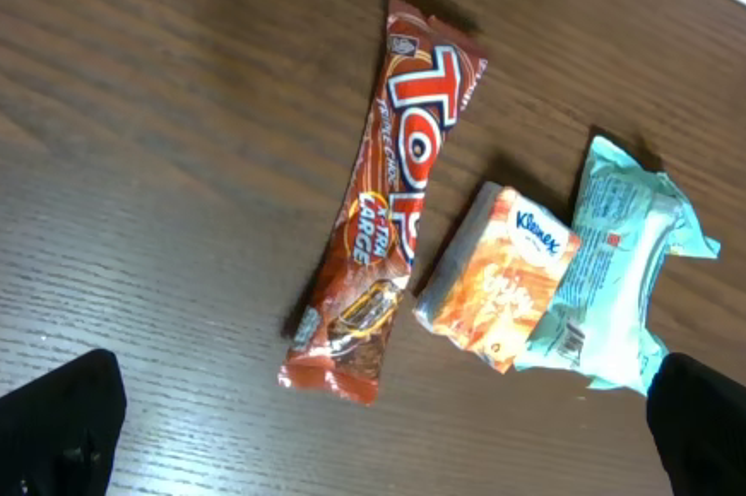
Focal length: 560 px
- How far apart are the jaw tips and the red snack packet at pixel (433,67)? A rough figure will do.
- Distance from the claw tips to the red snack packet at pixel (433,67) is estimated at 16cm.
